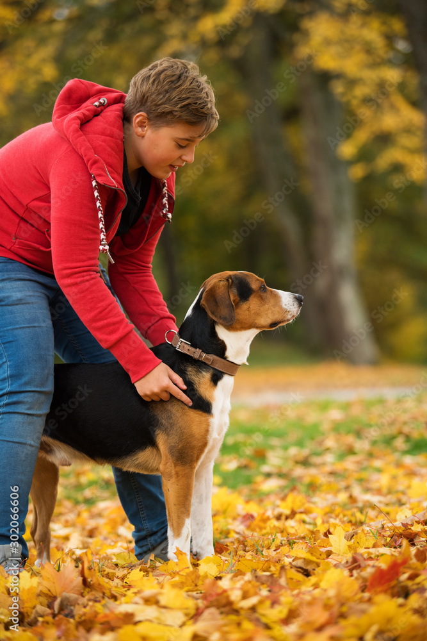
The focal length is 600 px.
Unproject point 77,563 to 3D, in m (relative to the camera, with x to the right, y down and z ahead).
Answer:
(-0.77, 1.37, 3.41)

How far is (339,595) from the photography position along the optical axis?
2.24 m

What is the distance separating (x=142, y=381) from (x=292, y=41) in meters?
18.2

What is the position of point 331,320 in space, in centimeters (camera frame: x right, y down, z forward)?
(398, 1, 2042)

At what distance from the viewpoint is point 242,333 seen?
363cm

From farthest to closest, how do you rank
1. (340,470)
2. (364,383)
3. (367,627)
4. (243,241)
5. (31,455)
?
(243,241) > (364,383) > (340,470) > (31,455) > (367,627)

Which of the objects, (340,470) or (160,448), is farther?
(340,470)

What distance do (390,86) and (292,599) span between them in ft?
52.3

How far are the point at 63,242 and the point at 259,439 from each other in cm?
548

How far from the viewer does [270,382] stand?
1747 cm

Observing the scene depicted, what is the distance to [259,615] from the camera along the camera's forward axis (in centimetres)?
222

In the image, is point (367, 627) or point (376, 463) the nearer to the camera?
point (367, 627)

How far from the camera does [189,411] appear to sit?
3299 mm

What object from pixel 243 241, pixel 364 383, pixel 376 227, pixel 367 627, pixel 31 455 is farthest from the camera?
pixel 243 241

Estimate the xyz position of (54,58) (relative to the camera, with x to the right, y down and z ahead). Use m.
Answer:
(-4.32, -7.12, 16.44)

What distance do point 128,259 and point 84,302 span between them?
896 millimetres

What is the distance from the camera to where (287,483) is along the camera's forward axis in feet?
19.2

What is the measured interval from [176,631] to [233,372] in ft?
5.21

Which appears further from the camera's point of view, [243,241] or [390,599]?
[243,241]

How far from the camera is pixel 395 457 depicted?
6.53 metres

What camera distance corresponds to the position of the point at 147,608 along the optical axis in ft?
7.49

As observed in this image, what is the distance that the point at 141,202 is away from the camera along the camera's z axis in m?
3.59

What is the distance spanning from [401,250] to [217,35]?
14464mm
